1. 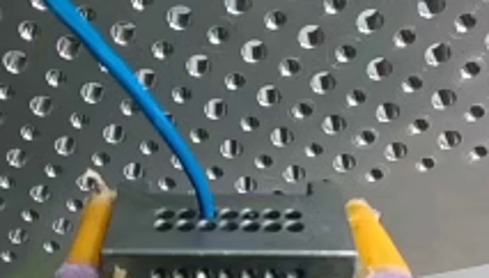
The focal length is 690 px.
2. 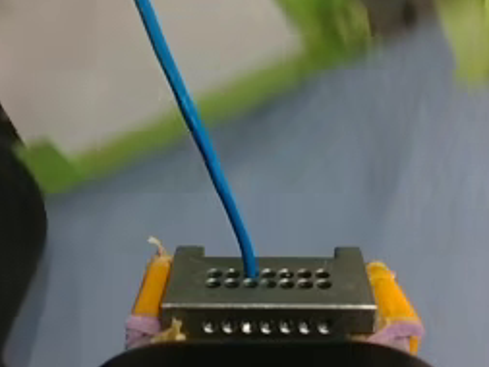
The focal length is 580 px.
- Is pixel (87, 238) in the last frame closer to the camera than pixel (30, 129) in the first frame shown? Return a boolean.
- False
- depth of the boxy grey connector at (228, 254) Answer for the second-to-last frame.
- 10.3 centimetres.
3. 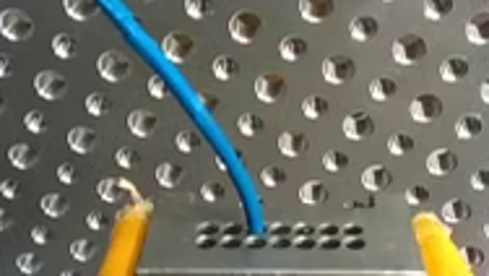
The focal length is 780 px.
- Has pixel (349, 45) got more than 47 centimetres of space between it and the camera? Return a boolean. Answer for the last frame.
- False
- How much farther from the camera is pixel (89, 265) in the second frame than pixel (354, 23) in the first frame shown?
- 38.4 centimetres.
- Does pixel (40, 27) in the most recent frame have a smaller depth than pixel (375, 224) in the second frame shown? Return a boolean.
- True
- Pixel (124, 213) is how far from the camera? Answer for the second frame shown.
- 59.0 centimetres.
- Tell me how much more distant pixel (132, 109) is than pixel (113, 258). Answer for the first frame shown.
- 15.1 centimetres.
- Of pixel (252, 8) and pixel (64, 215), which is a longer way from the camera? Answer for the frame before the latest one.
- Pixel (64, 215).
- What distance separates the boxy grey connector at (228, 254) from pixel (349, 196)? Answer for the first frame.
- 18.4 centimetres.
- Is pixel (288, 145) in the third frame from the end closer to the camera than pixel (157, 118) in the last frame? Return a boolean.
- False
